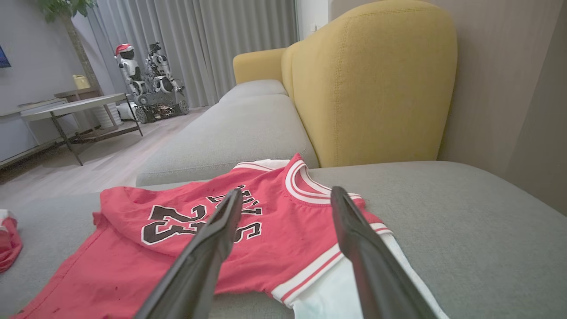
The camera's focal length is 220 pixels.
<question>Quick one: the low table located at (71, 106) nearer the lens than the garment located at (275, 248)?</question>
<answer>no</answer>
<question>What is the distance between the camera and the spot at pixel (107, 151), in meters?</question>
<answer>2.023</answer>
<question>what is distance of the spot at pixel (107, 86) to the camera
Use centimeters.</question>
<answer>322.5</answer>
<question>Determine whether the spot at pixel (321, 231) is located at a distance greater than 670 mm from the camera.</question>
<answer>no</answer>
